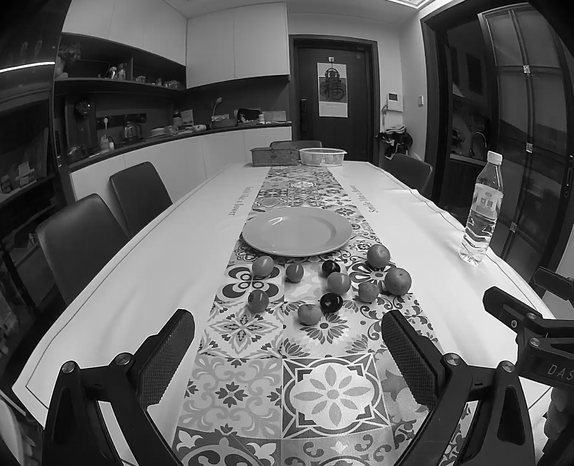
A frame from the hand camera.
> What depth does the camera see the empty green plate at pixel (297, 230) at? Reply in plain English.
Somewhere near 0.471 metres.
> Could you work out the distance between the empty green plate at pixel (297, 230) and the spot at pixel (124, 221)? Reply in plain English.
0.896 metres
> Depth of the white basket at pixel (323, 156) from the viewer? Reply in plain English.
Roughly 1.142 metres.
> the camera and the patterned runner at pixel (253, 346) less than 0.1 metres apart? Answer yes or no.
no
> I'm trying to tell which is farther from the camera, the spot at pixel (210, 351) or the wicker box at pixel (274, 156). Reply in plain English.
It would be the wicker box at pixel (274, 156).
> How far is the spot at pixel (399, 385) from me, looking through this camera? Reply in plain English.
0.170 metres.
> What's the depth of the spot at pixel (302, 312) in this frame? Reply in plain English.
Roughly 0.251 metres.
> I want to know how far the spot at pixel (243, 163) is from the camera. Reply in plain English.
It's roughly 1.339 metres from the lens.
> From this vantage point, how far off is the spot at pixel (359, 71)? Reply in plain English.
The camera is 2.051 metres from the spot at pixel (359, 71).
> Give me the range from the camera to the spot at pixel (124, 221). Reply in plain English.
Estimated at 0.888 metres.
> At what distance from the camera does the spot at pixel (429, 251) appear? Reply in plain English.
0.391 metres from the camera.
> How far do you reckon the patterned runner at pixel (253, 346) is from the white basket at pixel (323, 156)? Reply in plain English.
1.075 metres or so.
